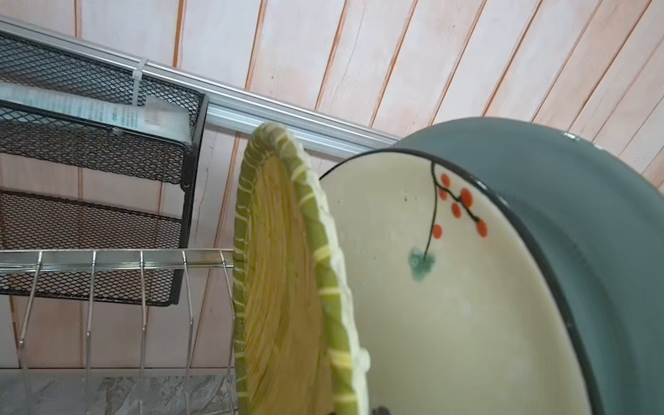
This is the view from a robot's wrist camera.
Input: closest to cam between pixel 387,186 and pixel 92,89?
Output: Pixel 387,186.
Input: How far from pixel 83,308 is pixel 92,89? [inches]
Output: ~11.2 inches.
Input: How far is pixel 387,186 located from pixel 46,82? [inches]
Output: ~11.4 inches.
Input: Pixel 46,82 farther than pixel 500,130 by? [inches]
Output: ~5.6 inches.
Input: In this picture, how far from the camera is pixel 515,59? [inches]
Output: ~16.6 inches.
